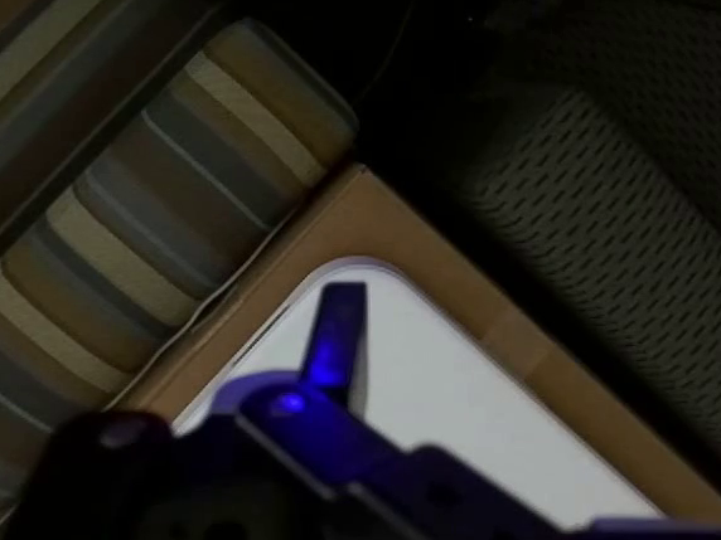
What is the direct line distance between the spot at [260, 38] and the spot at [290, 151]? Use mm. Approx. 86 millimetres.
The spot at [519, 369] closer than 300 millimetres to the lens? No.
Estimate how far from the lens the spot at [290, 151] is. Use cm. Approx. 67.5 centimetres.
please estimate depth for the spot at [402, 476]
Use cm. Approx. 9.5 centimetres.
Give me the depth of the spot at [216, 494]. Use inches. Approx. 4.5 inches.
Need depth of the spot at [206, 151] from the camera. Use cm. Approx. 66.6 centimetres.
